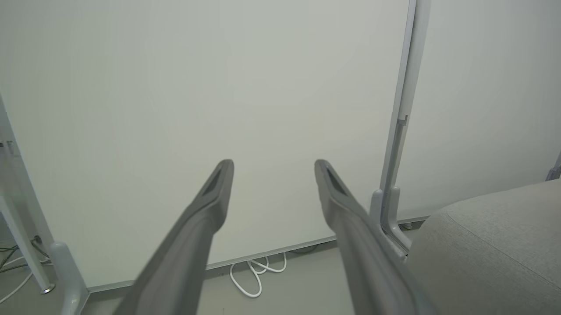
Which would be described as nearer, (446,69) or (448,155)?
(446,69)

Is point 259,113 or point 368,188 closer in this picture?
point 259,113

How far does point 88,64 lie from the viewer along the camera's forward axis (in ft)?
1.373

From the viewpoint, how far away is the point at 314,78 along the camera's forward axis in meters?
0.566

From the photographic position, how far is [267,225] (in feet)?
2.209

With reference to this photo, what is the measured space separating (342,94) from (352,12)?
207 mm

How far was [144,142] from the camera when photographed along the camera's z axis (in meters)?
0.496

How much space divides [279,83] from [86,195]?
544 mm

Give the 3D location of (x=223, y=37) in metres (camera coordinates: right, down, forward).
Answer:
(-0.130, -0.257, 0.477)

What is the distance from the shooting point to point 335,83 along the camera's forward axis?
1.929 ft

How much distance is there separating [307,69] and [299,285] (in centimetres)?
65.7

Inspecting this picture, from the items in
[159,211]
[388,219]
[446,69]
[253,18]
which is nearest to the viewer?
[253,18]

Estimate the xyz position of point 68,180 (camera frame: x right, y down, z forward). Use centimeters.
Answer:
(-49.4, 6.9, 47.3)

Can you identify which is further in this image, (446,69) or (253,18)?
(446,69)

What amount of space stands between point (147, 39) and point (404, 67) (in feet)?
2.251

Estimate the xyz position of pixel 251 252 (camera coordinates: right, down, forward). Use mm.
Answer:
(-95, 330, 689)

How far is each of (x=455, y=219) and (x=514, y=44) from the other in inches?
30.41

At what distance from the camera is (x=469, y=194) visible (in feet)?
3.067

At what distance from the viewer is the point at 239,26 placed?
0.478 metres

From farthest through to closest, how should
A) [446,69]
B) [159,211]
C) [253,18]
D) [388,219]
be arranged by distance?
[388,219], [446,69], [159,211], [253,18]

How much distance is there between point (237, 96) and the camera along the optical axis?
1.721ft

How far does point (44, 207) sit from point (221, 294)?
0.518 m

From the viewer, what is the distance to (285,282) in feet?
2.246
